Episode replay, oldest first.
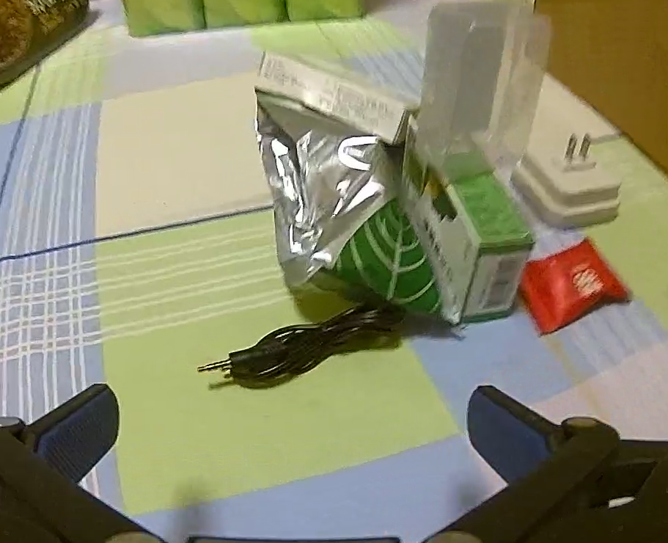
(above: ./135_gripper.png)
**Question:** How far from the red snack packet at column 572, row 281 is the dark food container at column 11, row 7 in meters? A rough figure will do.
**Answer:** roughly 0.52 m

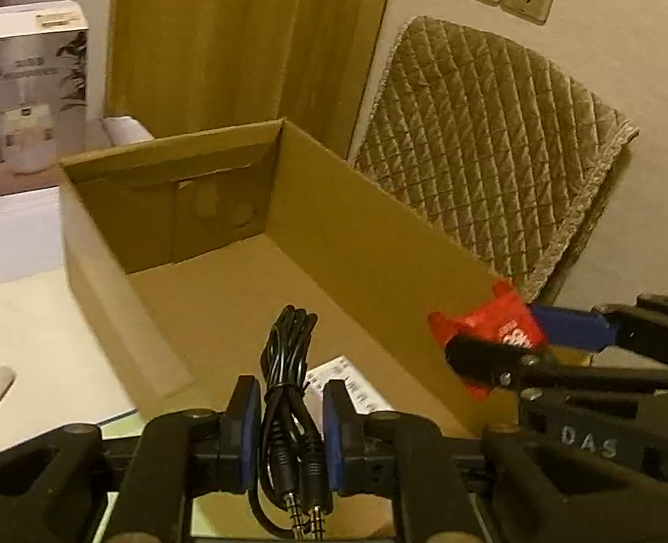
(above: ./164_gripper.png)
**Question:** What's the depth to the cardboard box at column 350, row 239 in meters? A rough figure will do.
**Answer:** roughly 0.46 m

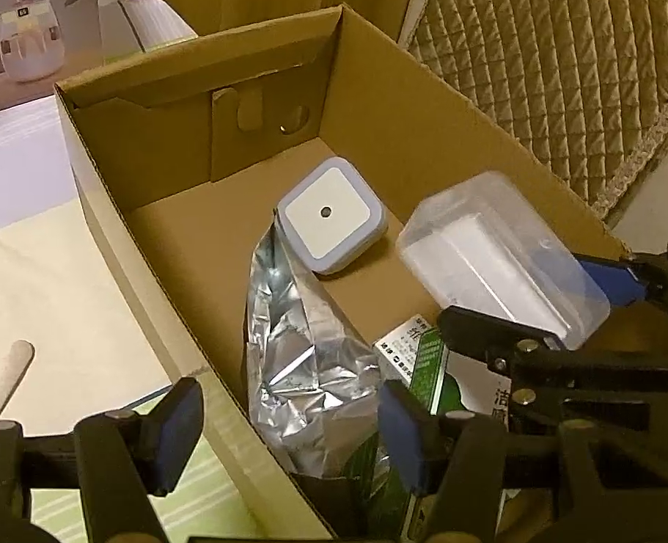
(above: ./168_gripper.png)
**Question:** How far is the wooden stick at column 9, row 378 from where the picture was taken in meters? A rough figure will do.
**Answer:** roughly 0.29 m

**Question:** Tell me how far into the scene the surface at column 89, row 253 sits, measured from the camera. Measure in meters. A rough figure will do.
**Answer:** roughly 0.35 m

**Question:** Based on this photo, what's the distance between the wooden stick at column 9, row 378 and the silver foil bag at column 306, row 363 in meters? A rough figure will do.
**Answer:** roughly 0.19 m

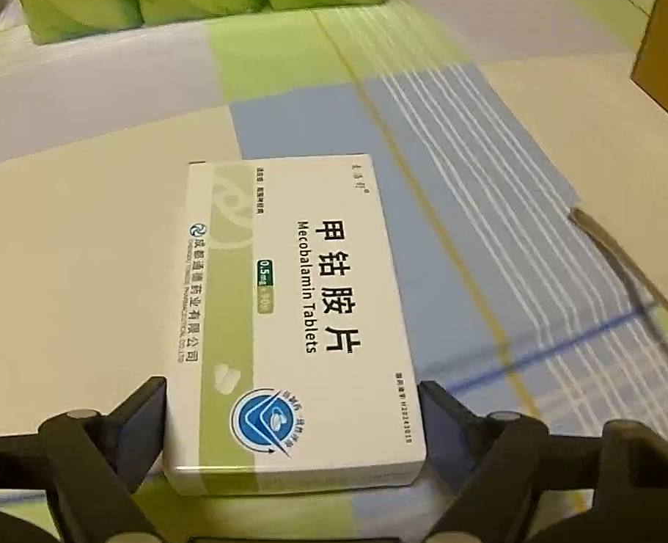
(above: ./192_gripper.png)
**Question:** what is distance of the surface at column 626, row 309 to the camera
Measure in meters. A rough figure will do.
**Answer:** roughly 0.20 m

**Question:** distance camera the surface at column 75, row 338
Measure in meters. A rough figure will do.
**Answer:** roughly 0.18 m

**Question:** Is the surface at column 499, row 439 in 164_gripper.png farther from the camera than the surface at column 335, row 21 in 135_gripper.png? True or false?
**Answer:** false

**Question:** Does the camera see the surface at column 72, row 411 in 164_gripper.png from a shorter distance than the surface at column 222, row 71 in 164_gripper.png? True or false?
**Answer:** true

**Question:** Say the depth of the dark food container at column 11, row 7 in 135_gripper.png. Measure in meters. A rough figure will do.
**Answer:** roughly 0.41 m

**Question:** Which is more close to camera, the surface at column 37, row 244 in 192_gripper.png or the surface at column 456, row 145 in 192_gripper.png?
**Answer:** the surface at column 37, row 244 in 192_gripper.png

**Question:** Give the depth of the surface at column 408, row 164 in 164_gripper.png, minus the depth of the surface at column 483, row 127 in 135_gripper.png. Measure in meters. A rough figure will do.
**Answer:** 0.63 m

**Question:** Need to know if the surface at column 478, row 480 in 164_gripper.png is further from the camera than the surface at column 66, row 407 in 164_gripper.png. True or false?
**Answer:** false

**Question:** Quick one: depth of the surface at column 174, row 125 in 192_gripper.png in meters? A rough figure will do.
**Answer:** roughly 0.25 m

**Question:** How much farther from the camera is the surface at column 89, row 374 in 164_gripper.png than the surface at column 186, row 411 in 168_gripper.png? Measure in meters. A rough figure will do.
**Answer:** 0.26 m

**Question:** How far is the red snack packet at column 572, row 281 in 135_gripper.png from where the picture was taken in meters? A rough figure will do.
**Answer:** roughly 0.27 m

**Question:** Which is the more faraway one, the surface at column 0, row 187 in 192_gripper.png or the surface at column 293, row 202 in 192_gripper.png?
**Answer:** the surface at column 0, row 187 in 192_gripper.png

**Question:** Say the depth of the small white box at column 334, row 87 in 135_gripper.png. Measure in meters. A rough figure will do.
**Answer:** roughly 0.34 m

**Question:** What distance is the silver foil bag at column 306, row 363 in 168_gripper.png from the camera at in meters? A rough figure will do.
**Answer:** roughly 0.23 m

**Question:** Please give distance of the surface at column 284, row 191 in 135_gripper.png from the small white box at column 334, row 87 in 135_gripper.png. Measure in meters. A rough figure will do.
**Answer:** roughly 0.09 m

